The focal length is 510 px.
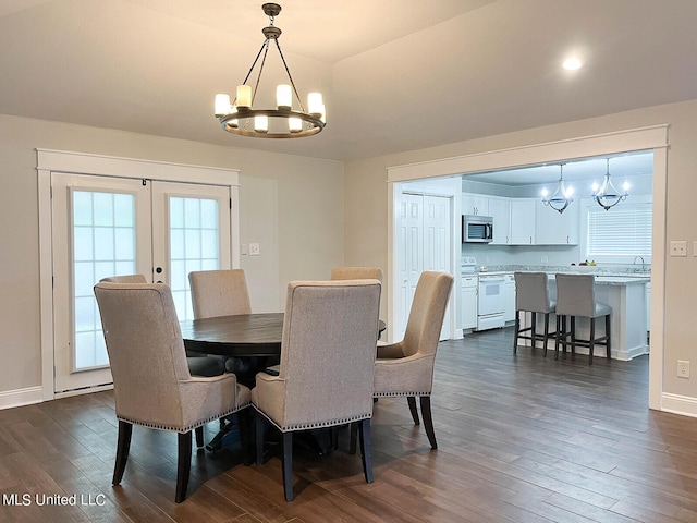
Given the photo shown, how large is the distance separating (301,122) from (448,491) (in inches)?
84.9

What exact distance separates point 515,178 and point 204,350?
6594 mm

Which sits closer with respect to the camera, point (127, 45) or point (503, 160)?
point (127, 45)

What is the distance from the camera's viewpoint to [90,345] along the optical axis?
4.45 metres

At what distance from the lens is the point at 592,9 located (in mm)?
2848

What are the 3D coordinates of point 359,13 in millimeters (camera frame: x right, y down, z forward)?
(68, -1471, 3023)

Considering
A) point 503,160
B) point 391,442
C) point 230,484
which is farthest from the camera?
point 503,160

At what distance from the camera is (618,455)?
297 cm

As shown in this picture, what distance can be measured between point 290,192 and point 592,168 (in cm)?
440

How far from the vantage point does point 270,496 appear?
2521 mm

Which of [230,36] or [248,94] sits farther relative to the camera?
[230,36]

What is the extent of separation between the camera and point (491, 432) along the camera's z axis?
11.1 feet

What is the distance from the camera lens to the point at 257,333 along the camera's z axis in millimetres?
2996

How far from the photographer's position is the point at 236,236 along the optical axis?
17.6 feet

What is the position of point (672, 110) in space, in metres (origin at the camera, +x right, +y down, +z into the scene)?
(2.38, -1.11, 3.75)

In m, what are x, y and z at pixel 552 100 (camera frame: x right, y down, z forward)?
(1.56, -1.23, 3.90)

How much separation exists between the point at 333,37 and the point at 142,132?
86.8 inches

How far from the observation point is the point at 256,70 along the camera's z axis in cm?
379

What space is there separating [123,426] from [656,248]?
3797mm

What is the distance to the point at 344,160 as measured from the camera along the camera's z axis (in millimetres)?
6297

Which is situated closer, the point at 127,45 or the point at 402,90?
the point at 127,45

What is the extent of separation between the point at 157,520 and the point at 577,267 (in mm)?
7459

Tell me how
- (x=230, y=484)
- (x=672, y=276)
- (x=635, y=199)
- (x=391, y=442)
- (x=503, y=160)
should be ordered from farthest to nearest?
(x=635, y=199)
(x=503, y=160)
(x=672, y=276)
(x=391, y=442)
(x=230, y=484)
